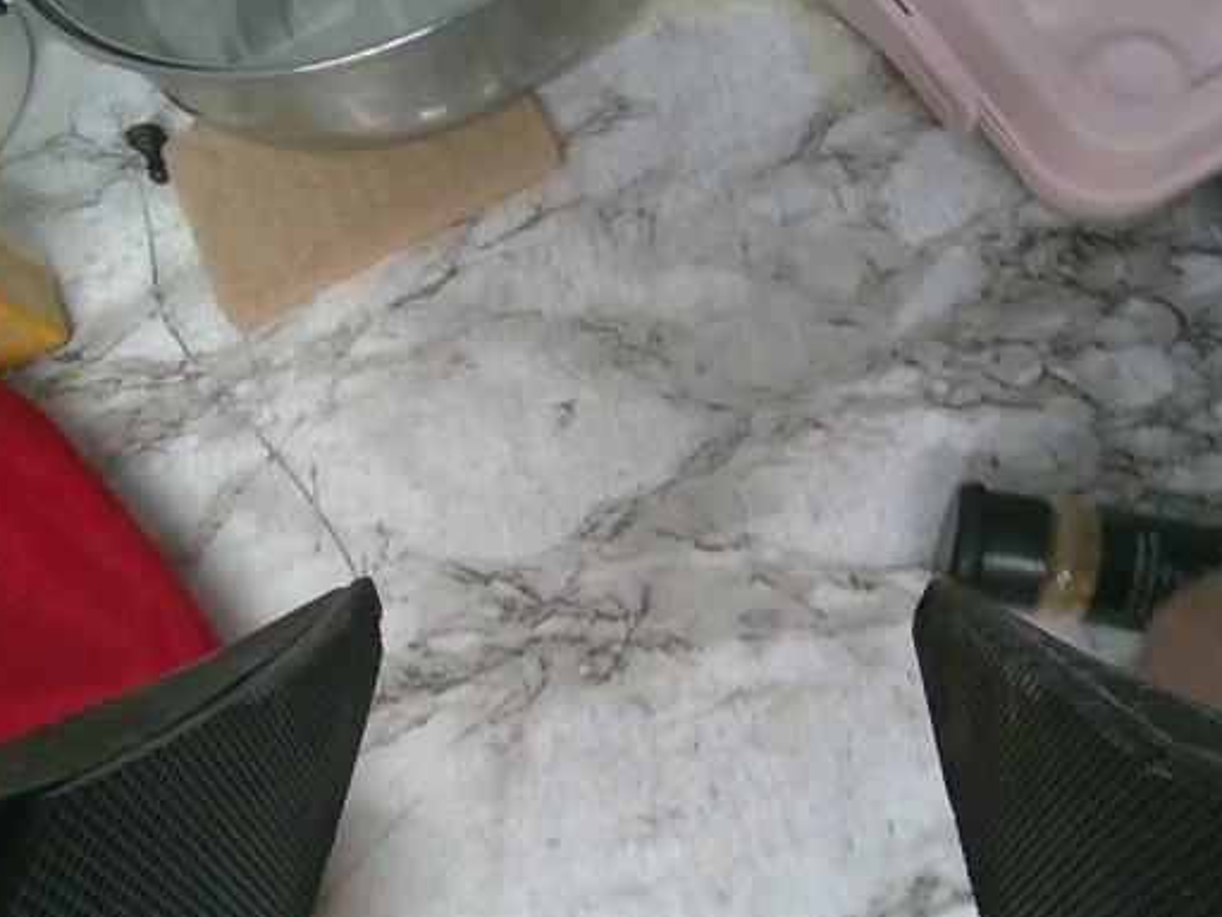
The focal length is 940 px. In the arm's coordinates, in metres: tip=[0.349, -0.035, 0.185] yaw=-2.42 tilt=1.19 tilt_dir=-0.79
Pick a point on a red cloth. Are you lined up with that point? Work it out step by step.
Red cloth: pixel (39, 602)
Going straight down, the gripper lands at: (728, 712)
Offset right in the picture ≈ -0.246 m
Offset up in the picture ≈ 0.039 m
Picture right, in the arm's axes = (cos(yaw), sin(yaw)) = (cos(-2.42), sin(-2.42)) = (-0.751, -0.661)
Picture up, in the arm's axes = (-sin(yaw), cos(yaw)) = (0.661, -0.751)
Move = offset right · picture right + offset up · picture up = -0.246 · (-0.751, -0.661) + 0.039 · (0.661, -0.751) = (0.211, 0.133) m
New position = tip + move = (0.349, -0.035) + (0.211, 0.133) = (0.560, 0.098) m
Distance to move = √(0.211² + 0.133²) = 0.249 m
Lined up (within 0.02 m)? 0.249 ≥ 0.02, so no
